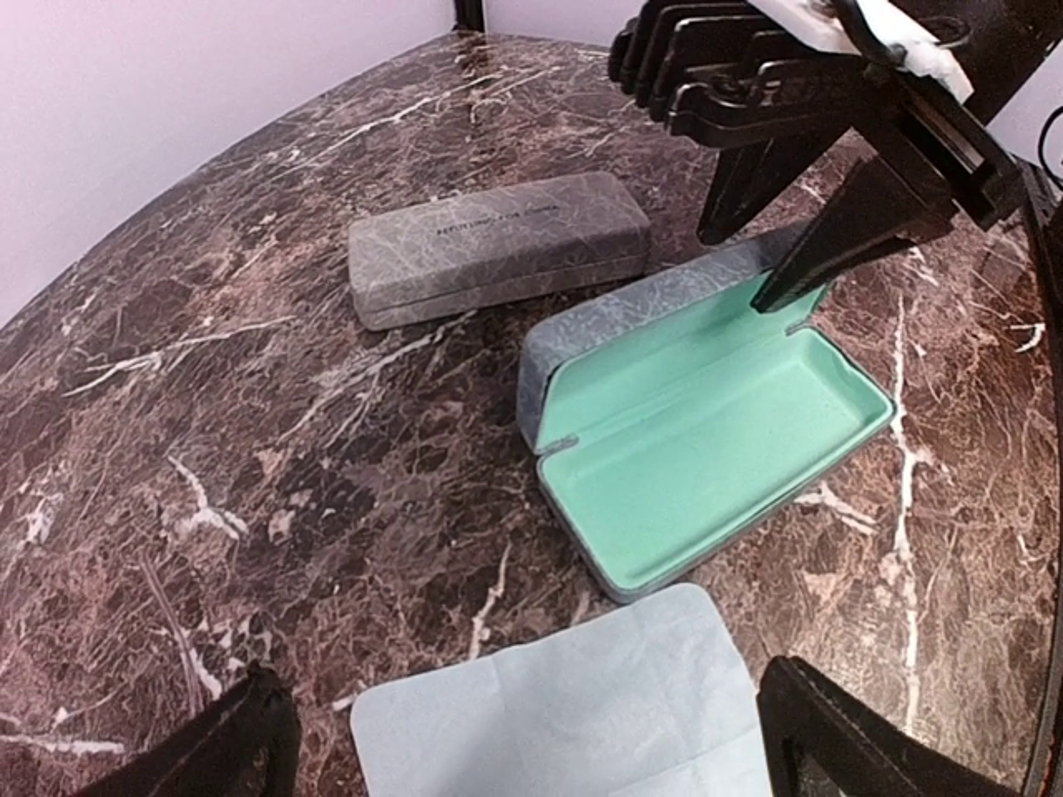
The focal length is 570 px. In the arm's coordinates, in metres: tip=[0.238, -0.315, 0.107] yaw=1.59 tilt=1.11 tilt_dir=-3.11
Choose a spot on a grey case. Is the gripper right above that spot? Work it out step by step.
Grey case: at (452, 256)
Where the gripper would land: (540, 746)
Offset right in the image ≈ -0.035 m
Offset up in the image ≈ 0.213 m
Image right, in the arm's axes = (cos(yaw), sin(yaw)) = (cos(1.59), sin(1.59)) = (-0.019, 1.000)
Image up, in the arm's axes = (-sin(yaw), cos(yaw)) = (-1.000, -0.019)
Move = offset right · image right + offset up · image up = -0.035 · (-0.019, 1.000) + 0.213 · (-1.000, -0.019) = (-0.212, -0.039) m
New position = tip + move = (0.238, -0.315) + (-0.212, -0.039) = (0.026, -0.354) m
Length of the move = √((-0.212)² + (-0.039)²) = 0.216 m
Lined up (within 0.02 m)? 0.216 ≥ 0.02, so no
